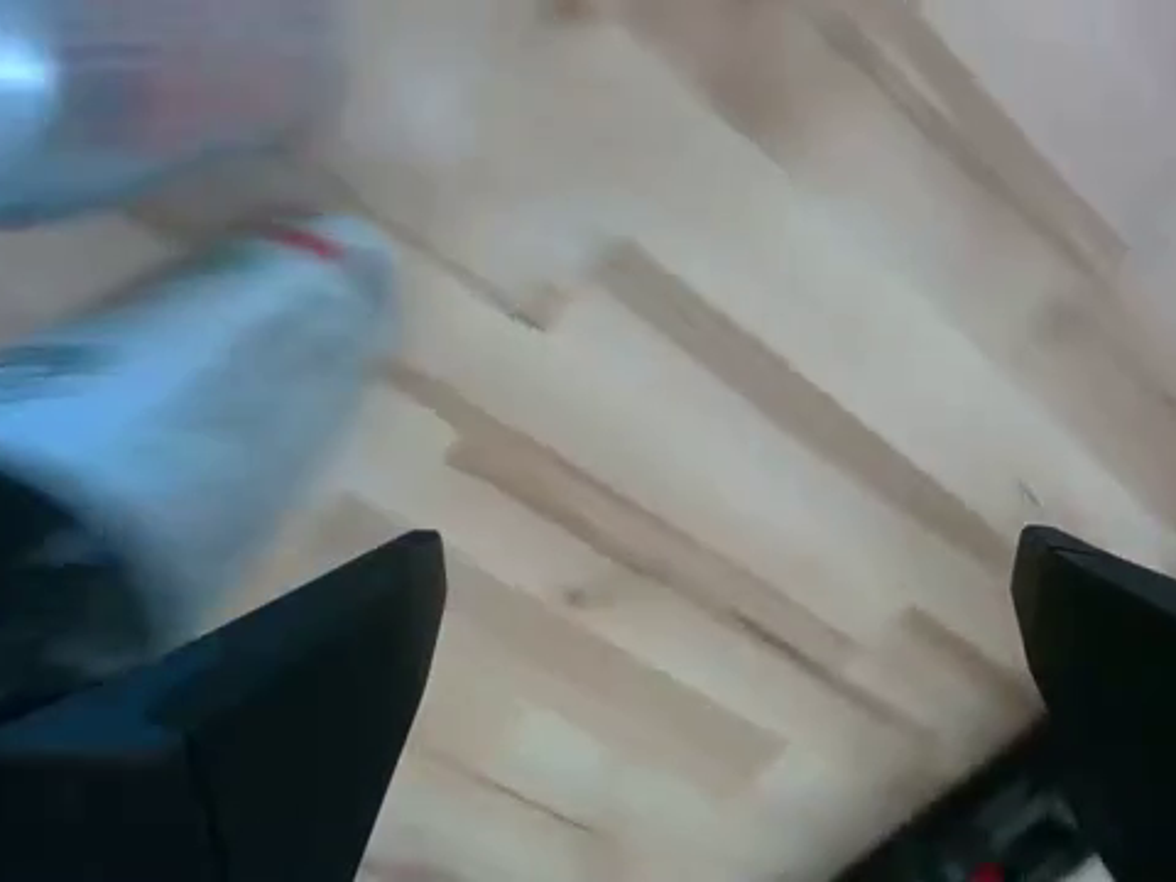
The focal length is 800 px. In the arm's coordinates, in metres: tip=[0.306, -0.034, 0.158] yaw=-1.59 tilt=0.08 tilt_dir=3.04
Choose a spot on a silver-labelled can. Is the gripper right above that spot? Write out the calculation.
Silver-labelled can: pixel (150, 420)
Going straight down, the gripper lands at: (703, 280)
Offset right in the picture: about -0.093 m
Offset up in the picture: about 0.013 m, after correcting for the viewing angle (in raw pixels, the point is below the landing spot)
Picture right, in the arm's axes = (cos(yaw), sin(yaw)) = (cos(-1.59), sin(-1.59)) = (-0.019, -1.000)
Picture up, in the arm's axes = (-sin(yaw), cos(yaw)) = (1.000, -0.019)
Move = offset right * picture right + offset up * picture up = -0.093 * (-0.019, -1.000) + 0.013 * (1.000, -0.019) = (0.015, 0.093) m
New position = tip + move = (0.306, -0.034) + (0.015, 0.093) = (0.321, 0.059) m
Distance to move = sqrt(0.015^2 + 0.093^2) = 0.094 m
Lined up (within 0.02 m)? 0.094 >= 0.02, so no
